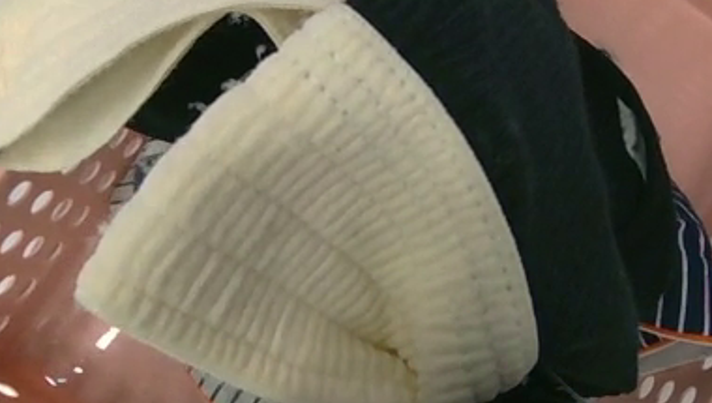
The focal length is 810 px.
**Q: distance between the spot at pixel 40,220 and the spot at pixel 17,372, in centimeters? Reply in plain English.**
Around 6.5 centimeters, point to point.

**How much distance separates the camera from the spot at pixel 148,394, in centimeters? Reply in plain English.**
I'd estimate 30.2 centimeters.

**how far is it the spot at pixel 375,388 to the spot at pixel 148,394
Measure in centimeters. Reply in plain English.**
I get 23.0 centimeters.

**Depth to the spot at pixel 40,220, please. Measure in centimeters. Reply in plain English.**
It's 26.4 centimeters away.

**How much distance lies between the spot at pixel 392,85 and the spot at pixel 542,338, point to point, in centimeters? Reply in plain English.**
They're about 3.6 centimeters apart.

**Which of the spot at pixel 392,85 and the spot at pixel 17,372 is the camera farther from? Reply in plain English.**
The farther one is the spot at pixel 17,372.

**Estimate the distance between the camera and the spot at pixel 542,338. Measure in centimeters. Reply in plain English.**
I'd estimate 9.6 centimeters.

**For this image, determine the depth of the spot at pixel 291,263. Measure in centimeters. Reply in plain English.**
Approximately 9.2 centimeters.

